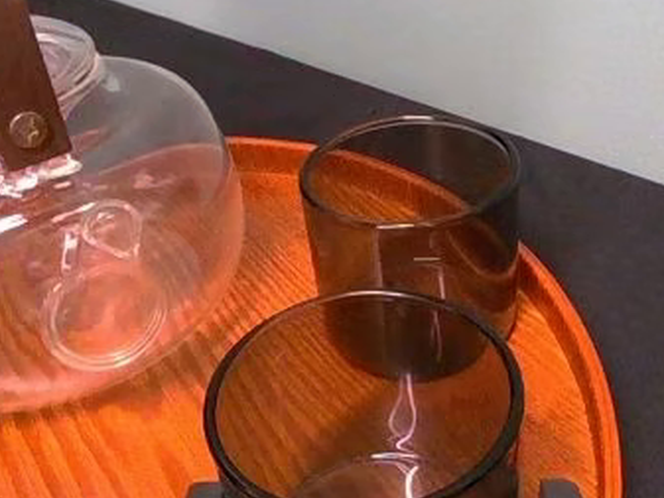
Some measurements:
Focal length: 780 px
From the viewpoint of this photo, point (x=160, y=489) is 8.6 in away.
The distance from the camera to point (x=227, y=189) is 10.7 in.
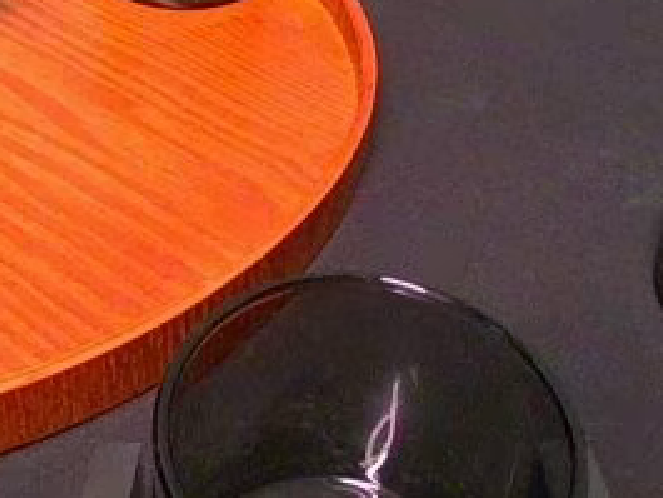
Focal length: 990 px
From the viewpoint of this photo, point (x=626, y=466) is 8.7 in away.
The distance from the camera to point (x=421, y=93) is 13.0 in.
